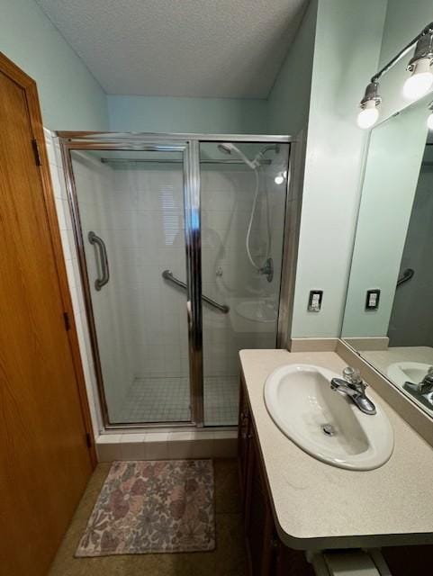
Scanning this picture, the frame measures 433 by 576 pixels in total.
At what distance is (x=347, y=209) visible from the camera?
1.12m

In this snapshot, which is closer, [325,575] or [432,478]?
[325,575]

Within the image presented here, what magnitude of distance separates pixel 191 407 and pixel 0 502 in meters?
1.05

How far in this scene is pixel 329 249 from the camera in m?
1.17

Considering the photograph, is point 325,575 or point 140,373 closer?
point 325,575

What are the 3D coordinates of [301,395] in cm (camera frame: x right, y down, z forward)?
(40, 51, 104)

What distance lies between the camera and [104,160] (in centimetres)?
161

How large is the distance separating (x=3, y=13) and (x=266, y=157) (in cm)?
132

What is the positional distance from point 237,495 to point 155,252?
183 centimetres

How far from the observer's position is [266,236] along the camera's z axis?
1.75 meters

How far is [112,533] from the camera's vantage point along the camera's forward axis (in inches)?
45.8

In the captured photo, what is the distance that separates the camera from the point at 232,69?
143 centimetres

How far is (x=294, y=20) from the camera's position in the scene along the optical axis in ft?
3.51

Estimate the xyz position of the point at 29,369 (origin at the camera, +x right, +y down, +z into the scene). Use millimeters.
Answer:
(-787, 342, 934)

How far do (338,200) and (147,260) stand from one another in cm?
155

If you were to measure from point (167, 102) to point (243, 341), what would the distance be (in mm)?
2089

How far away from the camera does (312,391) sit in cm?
106

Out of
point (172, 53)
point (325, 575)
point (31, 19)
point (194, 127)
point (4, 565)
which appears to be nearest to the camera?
point (325, 575)

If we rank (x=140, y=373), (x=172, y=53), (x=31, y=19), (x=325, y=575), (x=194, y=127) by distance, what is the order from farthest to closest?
(x=140, y=373)
(x=194, y=127)
(x=172, y=53)
(x=31, y=19)
(x=325, y=575)

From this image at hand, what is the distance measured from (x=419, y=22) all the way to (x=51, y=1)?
152cm

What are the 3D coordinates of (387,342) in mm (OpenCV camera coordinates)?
(761, 242, 990)

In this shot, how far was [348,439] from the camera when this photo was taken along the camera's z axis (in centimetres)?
84

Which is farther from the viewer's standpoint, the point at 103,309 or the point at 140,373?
the point at 140,373
